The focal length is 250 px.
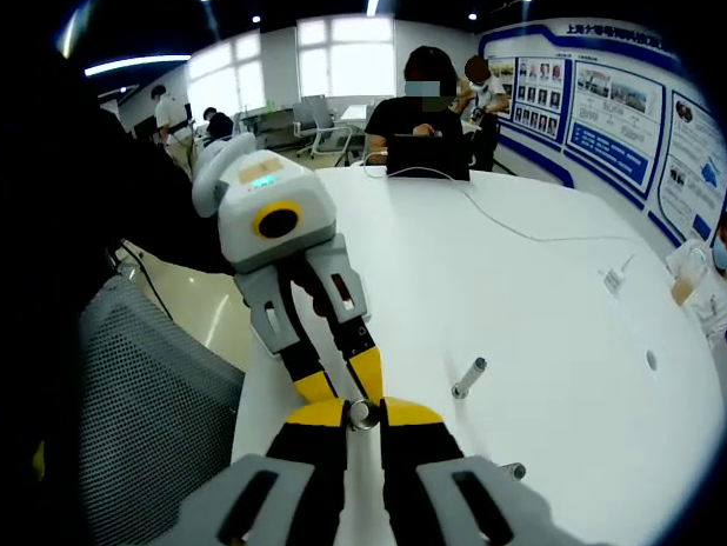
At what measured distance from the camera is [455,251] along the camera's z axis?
1.196 feet

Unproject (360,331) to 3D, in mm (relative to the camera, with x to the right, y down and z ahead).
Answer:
(-2, 38, 161)

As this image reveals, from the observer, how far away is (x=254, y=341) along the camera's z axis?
0.25 meters

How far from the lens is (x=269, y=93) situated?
3.38 metres

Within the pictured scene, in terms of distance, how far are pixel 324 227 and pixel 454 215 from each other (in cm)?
36.5

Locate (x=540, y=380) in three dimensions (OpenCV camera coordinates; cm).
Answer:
(19.1, 11.4, 19.7)

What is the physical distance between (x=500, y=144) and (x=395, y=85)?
206.2 cm

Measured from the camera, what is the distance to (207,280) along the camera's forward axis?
1.52 metres

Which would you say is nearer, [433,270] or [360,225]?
[433,270]

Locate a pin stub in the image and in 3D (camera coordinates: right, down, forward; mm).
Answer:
(514, 470), at (100, 128, 100)

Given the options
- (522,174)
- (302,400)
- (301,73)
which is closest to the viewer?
(302,400)

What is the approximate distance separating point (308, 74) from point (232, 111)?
160.3cm

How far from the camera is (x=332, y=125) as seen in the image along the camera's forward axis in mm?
2194

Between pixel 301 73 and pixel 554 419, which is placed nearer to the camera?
pixel 554 419

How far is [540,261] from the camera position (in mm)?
344

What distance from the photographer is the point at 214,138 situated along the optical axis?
110.91 inches

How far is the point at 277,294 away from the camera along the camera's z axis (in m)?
0.16

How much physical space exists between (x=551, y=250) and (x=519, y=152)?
342.9 cm
